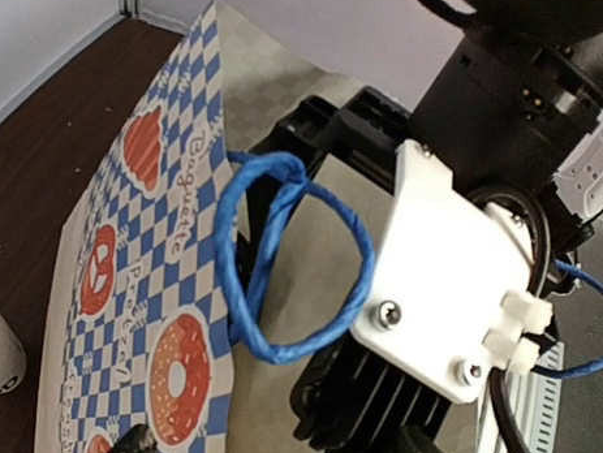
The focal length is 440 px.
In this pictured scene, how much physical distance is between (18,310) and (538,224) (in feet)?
1.50

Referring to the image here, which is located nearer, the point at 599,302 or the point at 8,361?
the point at 8,361

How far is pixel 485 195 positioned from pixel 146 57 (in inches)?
25.00

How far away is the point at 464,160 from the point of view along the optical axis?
0.14 m

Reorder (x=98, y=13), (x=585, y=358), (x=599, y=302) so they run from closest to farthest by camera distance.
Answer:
(x=585, y=358)
(x=599, y=302)
(x=98, y=13)

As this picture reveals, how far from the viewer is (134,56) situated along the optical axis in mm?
624

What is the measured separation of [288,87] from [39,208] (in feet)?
1.26

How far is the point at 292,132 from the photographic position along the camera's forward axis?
16.6 cm

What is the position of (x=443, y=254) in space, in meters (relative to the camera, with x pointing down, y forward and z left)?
(0.007, 0.106, -0.036)

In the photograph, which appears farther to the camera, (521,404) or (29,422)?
(521,404)

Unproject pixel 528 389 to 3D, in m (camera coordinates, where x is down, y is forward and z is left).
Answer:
(0.197, 0.461, -0.278)

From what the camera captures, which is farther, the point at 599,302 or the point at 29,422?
the point at 599,302

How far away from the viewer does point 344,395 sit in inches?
3.63

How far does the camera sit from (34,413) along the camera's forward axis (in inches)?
13.15

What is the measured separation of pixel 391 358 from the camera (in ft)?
0.30

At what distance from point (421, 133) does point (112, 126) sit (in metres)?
0.50

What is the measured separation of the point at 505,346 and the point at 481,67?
8.6 centimetres

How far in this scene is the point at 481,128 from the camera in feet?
0.43

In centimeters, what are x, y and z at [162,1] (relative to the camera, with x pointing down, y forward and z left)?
(-41.2, 70.0, 24.9)

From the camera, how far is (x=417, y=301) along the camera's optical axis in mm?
98

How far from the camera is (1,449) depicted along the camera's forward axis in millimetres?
306

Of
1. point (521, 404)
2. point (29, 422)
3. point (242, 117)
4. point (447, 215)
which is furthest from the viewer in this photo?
point (521, 404)

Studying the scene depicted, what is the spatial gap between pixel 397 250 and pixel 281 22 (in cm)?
66.5
